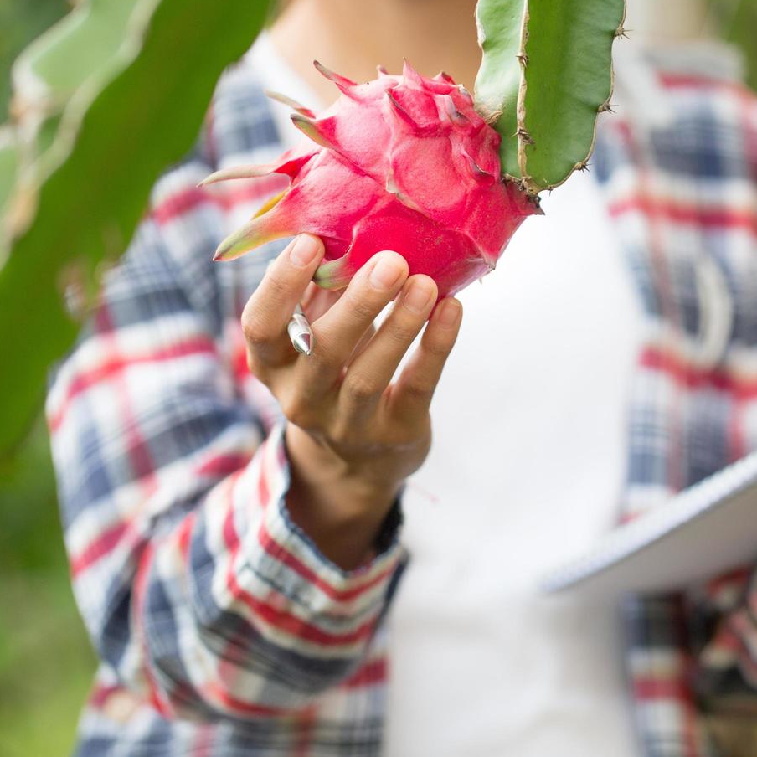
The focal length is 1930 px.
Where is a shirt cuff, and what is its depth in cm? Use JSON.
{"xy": [303, 560], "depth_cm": 93.9}
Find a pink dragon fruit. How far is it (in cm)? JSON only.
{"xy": [389, 182], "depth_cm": 73.6}
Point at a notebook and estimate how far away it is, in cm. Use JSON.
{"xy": [718, 520], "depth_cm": 101.2}
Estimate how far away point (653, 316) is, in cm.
119.4
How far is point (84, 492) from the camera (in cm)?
108.1
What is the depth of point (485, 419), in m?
1.138
